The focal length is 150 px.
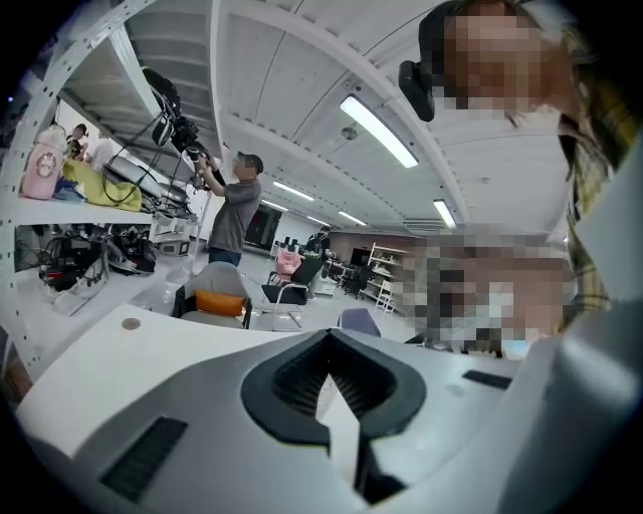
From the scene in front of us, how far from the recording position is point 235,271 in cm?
110.6

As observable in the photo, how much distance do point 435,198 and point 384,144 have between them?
6.680 ft

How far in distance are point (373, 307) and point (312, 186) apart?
3.955 meters

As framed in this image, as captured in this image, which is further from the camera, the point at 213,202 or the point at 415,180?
the point at 213,202

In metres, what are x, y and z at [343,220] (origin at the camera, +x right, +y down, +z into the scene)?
(0.675, -1.296, 5.434)

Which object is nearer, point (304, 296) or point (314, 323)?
point (304, 296)

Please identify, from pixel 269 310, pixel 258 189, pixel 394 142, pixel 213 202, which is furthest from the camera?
pixel 213 202

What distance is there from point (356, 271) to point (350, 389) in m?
5.192

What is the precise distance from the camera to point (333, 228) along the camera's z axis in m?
5.714

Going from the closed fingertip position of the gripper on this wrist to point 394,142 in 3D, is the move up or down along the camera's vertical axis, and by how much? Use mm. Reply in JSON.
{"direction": "up", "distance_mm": 1372}

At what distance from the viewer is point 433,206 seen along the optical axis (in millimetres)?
3024

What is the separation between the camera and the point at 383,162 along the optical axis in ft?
7.622

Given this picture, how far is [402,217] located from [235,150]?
5.064 metres

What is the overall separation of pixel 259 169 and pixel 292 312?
2134 mm

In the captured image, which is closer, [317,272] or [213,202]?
[317,272]

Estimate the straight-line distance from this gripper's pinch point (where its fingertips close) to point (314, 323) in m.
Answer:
2.407

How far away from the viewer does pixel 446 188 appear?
223.2 centimetres

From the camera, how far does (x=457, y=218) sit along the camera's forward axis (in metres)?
3.015

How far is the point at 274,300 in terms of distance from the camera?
5.457 ft

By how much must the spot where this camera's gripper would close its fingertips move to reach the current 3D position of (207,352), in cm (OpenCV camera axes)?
(-32.1, 20.7, 19.5)

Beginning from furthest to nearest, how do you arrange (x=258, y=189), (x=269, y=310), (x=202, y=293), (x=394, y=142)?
(x=269, y=310) > (x=394, y=142) > (x=258, y=189) > (x=202, y=293)

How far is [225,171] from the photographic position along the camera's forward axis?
12.427 ft

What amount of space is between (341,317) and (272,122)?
3018 mm

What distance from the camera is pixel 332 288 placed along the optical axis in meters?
4.062

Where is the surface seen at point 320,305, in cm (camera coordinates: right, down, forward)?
(-7.8, 107.4, 315.3)

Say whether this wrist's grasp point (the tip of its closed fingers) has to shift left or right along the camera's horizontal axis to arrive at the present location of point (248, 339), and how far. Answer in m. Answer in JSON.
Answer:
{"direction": "left", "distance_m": 0.259}

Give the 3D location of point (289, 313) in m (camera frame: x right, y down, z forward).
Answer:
(-0.562, 0.941, 2.329)
